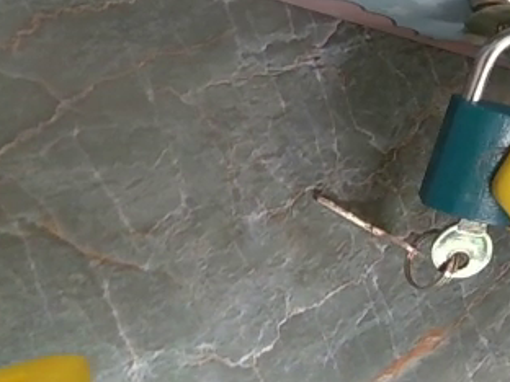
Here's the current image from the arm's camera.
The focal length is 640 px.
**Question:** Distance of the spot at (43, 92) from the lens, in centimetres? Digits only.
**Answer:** 12.1

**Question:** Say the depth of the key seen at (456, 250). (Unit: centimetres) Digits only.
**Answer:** 14.5

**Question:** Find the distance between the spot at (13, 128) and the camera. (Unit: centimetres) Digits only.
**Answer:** 11.9

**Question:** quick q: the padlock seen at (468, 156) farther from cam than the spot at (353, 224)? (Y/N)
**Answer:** N

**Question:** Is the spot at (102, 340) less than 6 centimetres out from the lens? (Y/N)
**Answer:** N

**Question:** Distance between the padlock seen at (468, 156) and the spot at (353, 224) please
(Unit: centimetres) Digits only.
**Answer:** 4.0

